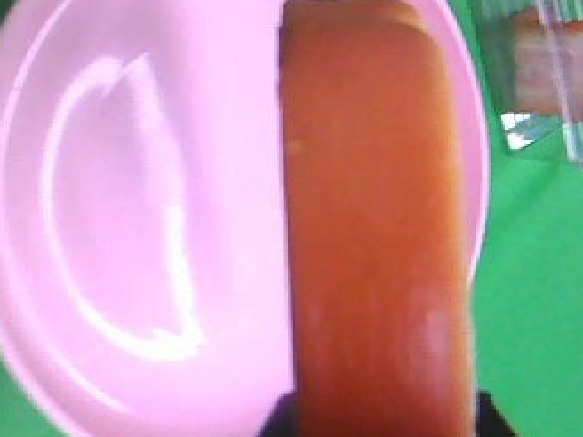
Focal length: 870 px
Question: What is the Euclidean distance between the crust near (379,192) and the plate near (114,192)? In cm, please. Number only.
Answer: 22.7

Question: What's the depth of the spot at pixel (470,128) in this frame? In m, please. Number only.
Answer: 0.366

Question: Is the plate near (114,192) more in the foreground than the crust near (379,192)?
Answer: No

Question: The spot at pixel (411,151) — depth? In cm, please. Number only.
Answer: 8.3

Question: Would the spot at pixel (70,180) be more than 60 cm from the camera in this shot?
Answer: No

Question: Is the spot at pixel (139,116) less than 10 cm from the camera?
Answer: No

